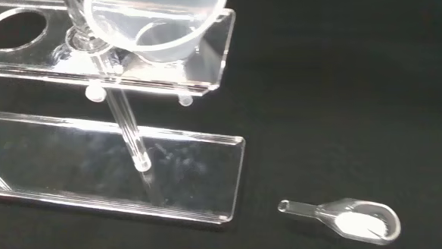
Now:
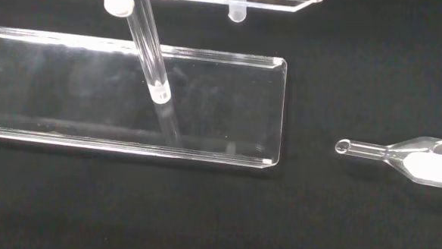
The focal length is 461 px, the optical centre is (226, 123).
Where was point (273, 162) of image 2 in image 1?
[228, 219]
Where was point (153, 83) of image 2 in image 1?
[135, 155]
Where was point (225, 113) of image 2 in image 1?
[194, 179]
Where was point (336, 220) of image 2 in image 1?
out of view
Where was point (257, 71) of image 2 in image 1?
[221, 147]
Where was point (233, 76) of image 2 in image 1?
[202, 150]
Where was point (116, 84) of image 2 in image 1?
[110, 157]
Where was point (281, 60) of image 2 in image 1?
[241, 138]
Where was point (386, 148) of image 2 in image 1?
[317, 207]
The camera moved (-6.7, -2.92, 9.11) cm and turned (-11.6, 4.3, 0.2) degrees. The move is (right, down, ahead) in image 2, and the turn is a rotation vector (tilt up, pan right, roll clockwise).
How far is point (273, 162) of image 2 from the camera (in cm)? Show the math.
Match in image 1: (228, 219)
Lens distortion: small
Corrected for the turn = (228, 219) rotated by (11.6, -4.3, -0.2) degrees = (194, 124)
Shift in x = 194 - 273 = -79 px
Pixels from centre = 194 - 226 = -32 px
Depth = (focal length * move right - pixels from centre * move ahead) / shift = (461 * (-6.7) - (-32) * 9.11) / (-79) = (-3088.7 - (-291.52)) / (-79) = -2797.18 / (-79) = 35.4 cm
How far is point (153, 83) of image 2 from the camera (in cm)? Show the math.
Match in image 1: (135, 155)
Lens distortion: small
Corrected for the turn = (135, 155) rotated by (11.6, -4.3, -0.2) degrees = (98, 61)
Shift in x = 98 - 153 = -55 px
Pixels from centre = 98 - 226 = -128 px
Depth = (focal length * move right - pixels from centre * move ahead) / shift = (461 * (-6.7) - (-128) * 9.11) / (-55) = (-3088.7 - (-1166.08)) / (-55) = -1922.62 / (-55) = 35.0 cm
